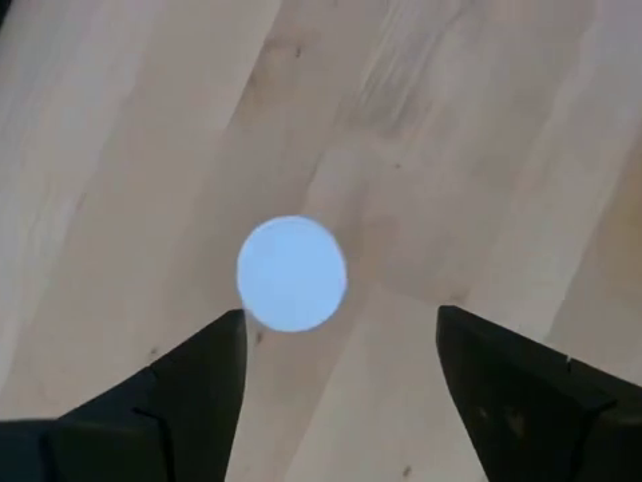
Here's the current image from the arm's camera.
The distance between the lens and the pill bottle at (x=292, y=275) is 13.6 centimeters.
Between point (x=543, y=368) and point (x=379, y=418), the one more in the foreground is point (x=543, y=368).
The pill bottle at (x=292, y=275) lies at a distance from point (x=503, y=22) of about 17.2 centimeters.
